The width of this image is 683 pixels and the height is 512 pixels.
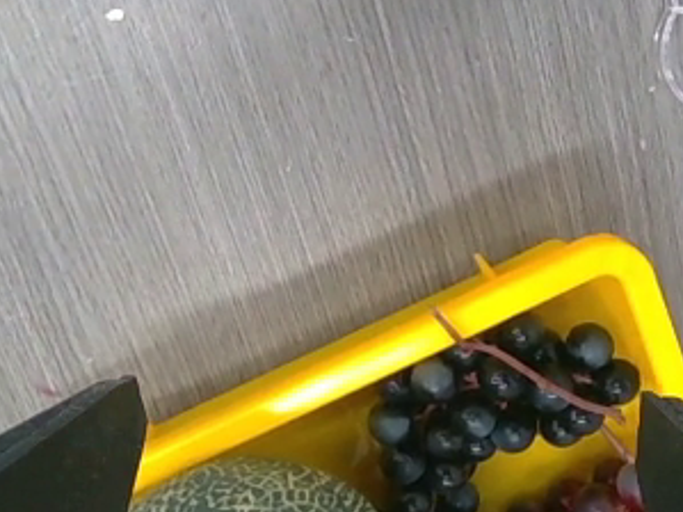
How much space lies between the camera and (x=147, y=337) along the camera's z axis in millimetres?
364

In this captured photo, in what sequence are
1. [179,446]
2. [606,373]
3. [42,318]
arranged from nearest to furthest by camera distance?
[179,446], [606,373], [42,318]

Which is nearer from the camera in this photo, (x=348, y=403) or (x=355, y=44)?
(x=355, y=44)

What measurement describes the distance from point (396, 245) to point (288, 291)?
0.154 ft

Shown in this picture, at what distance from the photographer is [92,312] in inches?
14.18

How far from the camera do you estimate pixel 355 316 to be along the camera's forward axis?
368 millimetres

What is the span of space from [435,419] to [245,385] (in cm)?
7.9

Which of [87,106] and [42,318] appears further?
[42,318]

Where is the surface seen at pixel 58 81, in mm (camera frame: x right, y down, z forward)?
(-102, -63, 334)

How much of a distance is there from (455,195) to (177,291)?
4.60 inches

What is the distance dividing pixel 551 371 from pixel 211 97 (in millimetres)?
162

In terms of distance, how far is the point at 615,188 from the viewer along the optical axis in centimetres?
35.9

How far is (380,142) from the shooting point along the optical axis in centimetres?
34.8

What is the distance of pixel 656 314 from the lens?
30.8 centimetres

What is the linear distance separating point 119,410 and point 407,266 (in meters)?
0.229

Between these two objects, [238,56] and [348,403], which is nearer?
[238,56]

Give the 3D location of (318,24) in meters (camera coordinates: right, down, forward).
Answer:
(-0.008, -0.085, 0.333)

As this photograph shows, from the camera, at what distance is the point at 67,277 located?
355 millimetres

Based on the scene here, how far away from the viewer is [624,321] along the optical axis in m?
0.319

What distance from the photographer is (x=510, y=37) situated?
33.9cm

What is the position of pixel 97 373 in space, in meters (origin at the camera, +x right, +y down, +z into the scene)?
(-0.099, 0.048, 0.368)

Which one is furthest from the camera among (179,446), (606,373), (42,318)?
(42,318)
